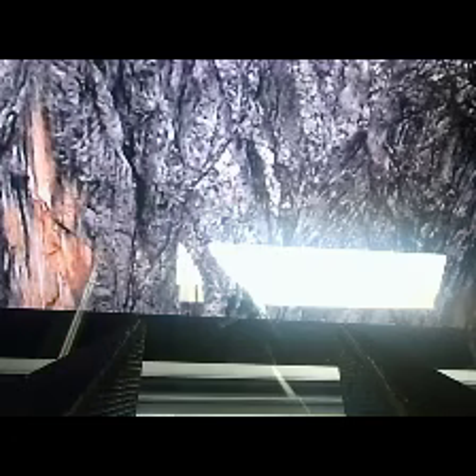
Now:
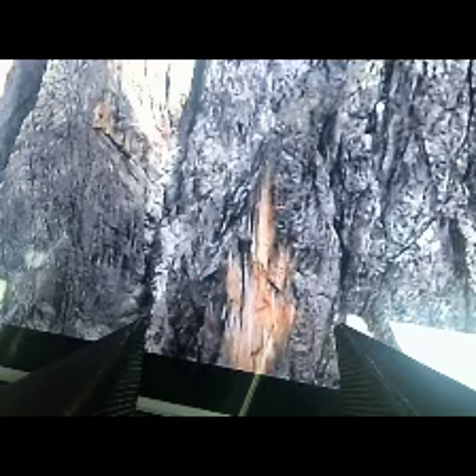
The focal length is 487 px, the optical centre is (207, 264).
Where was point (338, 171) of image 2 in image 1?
[122, 88]
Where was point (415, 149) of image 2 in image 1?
[204, 63]
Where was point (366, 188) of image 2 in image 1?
[155, 108]
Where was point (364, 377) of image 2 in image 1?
on the gripper
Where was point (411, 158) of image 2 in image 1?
[201, 73]
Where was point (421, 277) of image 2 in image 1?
[223, 204]
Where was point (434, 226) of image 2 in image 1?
[231, 148]
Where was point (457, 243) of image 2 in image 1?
[256, 165]
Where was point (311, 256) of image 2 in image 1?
[102, 189]
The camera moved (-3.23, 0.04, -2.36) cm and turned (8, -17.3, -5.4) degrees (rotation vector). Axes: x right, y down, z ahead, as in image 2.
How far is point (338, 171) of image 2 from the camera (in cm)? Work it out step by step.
In image 1: (122, 88)
Lens distortion: small
Corrected for the turn = (122, 88) rotated by (-8, 17.3, 5.4) degrees = (284, 162)
Disparity in x = 284 − 338 = -54 px
Pixels from centre = 284 − 207 = 77 px
Depth = (focal length × move right − pixels from centre × move ahead) / disparity = (487 × (-3.23) − 77 × (-2.36)) / (-54) = (-1573.01 − (-181.72)) / (-54) = -1391.29 / (-54) = 25.8 cm
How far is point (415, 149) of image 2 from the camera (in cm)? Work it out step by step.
In image 1: (204, 63)
Lens distortion: small
Corrected for the turn = (204, 63) rotated by (-8, 17.3, 5.4) degrees = (368, 139)
Disparity in x = 368 − 415 = -47 px
Pixels from centre = 368 − 207 = 161 px
Depth = (focal length × move right − pixels from centre × move ahead) / disparity = (487 × (-3.23) − 161 × (-2.36)) / (-47) = (-1573.01 − (-379.96)) / (-47) = -1193.05 / (-47) = 25.4 cm
